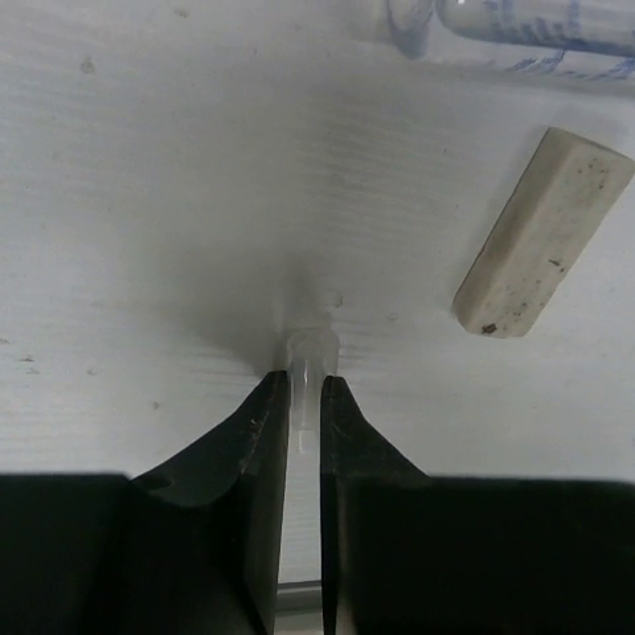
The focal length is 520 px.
Whats the length of the beige eraser at pixel column 573, row 179
(A) 2.1 inches (B) 3.3 inches (C) 0.9 inches (D) 1.4 inches
(A) 2.1 inches
Measure the width of the beige eraser at pixel column 573, row 179 from the image.
(A) 0.9 inches (B) 4.1 inches (C) 8.7 inches (D) 1.9 inches
(A) 0.9 inches
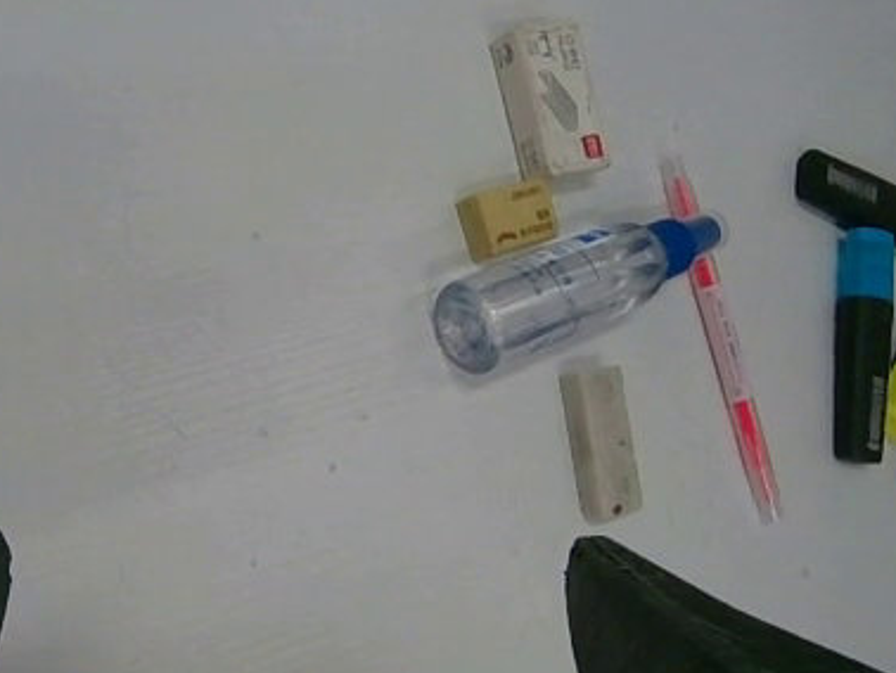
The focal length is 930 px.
Whats the length of the white boxed eraser at pixel column 544, row 62
(A) 1.0 inches (B) 2.1 inches (C) 4.5 inches
(B) 2.1 inches
Measure the width of the white boxed eraser at pixel column 544, row 62 from the image.
(A) 1.3 inches (B) 2.0 inches
(A) 1.3 inches
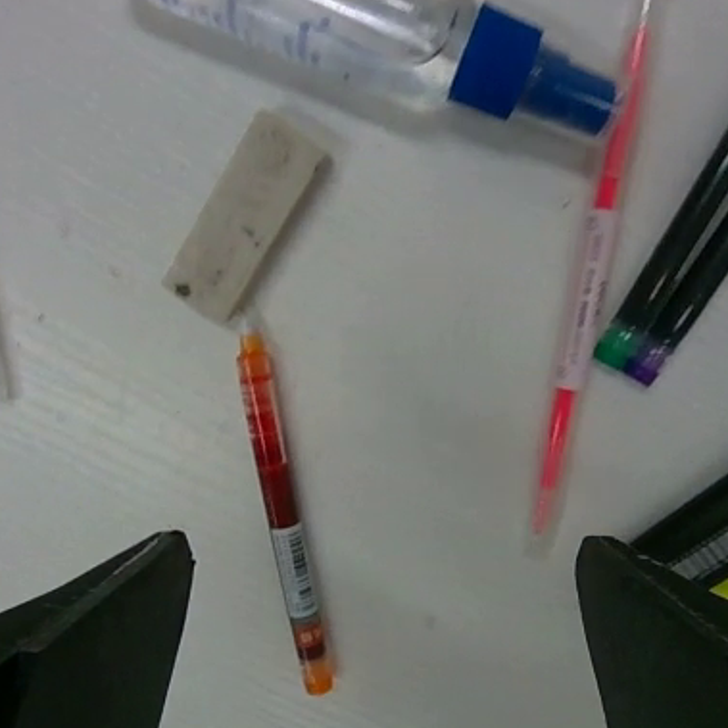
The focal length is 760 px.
Whats the length of the small white boxed eraser at pixel column 267, row 177
(A) 2.1 inches (B) 1.3 inches
(A) 2.1 inches
Measure the width of the small white boxed eraser at pixel column 267, row 177 from the image. Measure in inches.
0.8 inches.
